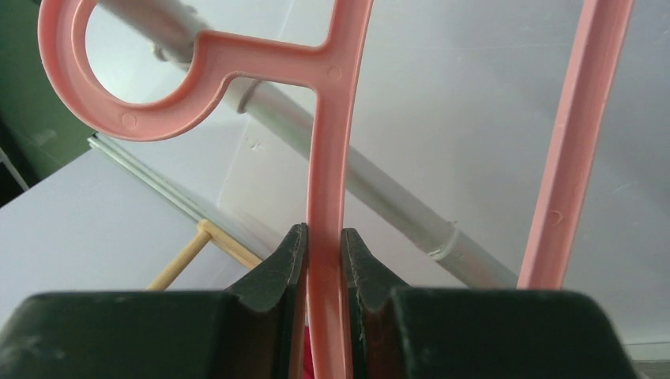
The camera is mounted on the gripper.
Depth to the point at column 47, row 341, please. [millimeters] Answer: Roughly 31 mm from the viewpoint.
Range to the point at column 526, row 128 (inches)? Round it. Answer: About 13 in from the camera.
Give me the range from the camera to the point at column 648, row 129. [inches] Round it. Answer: I'd say 11 in.
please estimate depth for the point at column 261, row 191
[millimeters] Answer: Maybe 641 mm.
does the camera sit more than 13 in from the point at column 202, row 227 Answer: yes
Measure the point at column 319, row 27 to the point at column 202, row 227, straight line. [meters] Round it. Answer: approx 0.49 m
